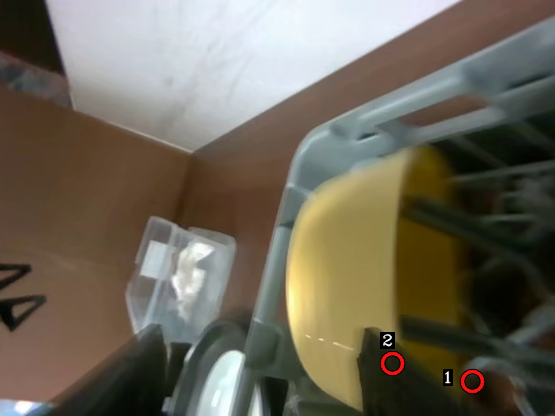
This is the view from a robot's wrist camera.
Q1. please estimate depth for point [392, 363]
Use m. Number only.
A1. 0.073

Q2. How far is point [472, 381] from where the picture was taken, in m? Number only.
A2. 0.203

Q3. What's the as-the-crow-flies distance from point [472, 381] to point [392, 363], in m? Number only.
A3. 0.165

